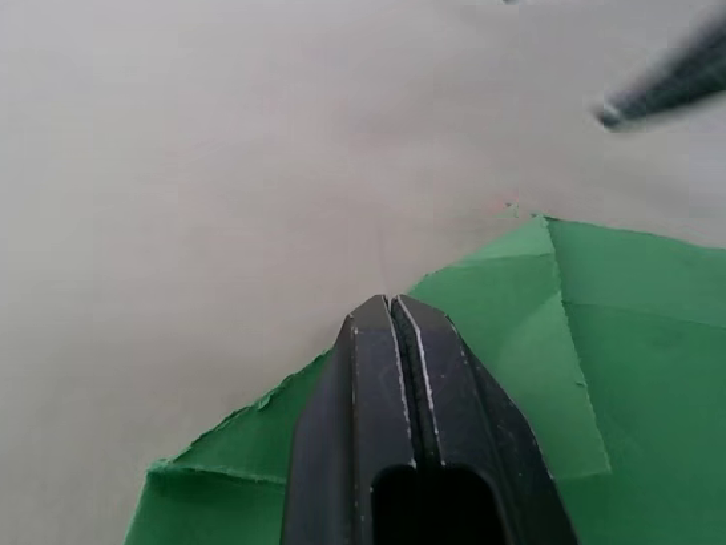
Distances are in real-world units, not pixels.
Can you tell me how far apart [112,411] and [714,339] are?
0.121 m

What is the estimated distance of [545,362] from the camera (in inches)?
3.85

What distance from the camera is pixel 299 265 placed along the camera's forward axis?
0.129 meters

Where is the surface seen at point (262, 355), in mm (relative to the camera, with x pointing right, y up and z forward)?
(-21, -17, 109)

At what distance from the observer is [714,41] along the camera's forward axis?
3.50 inches

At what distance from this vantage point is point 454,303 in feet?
0.354

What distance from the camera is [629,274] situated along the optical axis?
114mm

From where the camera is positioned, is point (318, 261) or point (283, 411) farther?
point (318, 261)

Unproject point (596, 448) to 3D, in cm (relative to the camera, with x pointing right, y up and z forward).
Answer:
(3.9, -3.0, 8.8)

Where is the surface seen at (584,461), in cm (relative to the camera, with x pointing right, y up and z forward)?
(3.7, -3.1, 8.6)

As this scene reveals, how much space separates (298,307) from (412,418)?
0.062m

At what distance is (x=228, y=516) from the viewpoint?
7.7cm

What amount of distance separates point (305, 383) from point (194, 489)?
1.08 inches

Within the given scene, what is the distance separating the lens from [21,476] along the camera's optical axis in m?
0.094

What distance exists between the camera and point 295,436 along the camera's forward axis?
64 mm

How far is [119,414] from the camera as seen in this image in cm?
10.0

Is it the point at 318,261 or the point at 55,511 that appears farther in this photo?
the point at 318,261

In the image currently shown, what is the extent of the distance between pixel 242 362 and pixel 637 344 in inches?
3.12

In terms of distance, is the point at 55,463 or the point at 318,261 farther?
the point at 318,261
